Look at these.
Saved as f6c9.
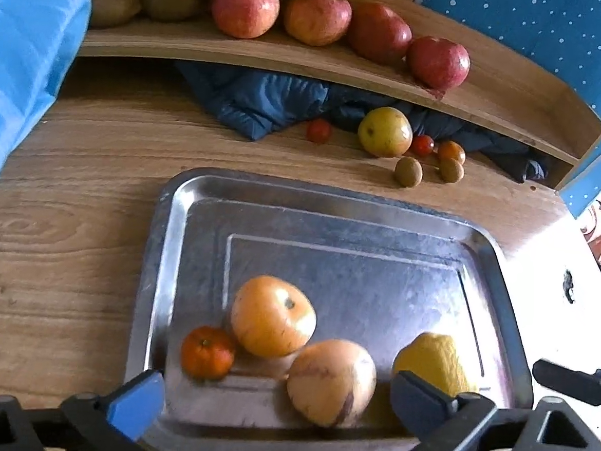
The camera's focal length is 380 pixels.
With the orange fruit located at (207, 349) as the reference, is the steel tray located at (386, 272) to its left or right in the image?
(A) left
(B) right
(B) right
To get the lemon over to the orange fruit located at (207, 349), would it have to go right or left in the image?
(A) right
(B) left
(B) left
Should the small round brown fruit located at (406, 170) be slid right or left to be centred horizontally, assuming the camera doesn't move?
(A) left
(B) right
(A) left
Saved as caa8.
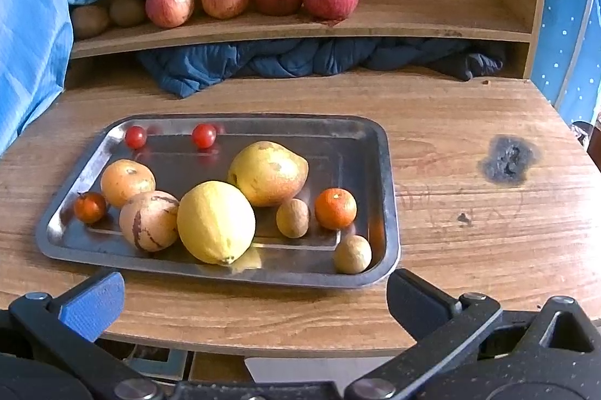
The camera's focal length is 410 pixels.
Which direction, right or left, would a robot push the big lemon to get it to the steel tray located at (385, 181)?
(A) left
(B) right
(B) right
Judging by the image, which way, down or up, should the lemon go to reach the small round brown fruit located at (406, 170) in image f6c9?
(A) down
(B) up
(B) up
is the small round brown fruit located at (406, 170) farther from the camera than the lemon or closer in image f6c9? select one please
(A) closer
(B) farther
(B) farther
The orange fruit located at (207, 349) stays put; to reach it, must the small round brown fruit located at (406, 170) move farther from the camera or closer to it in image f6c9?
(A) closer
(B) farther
(A) closer
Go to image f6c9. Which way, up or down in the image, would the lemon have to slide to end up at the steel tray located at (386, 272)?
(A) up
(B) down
(A) up
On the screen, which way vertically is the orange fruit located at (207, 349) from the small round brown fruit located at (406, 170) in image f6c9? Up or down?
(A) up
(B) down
(B) down
